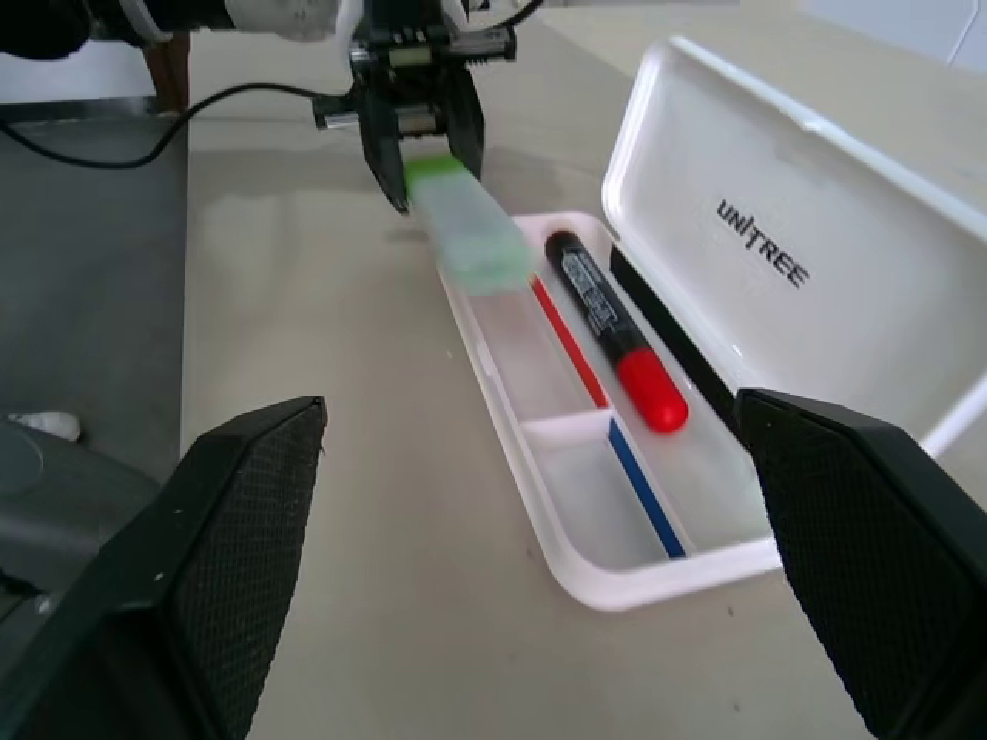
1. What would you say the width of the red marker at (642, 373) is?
About 17 millimeters.
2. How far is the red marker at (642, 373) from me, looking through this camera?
About 242 millimeters.
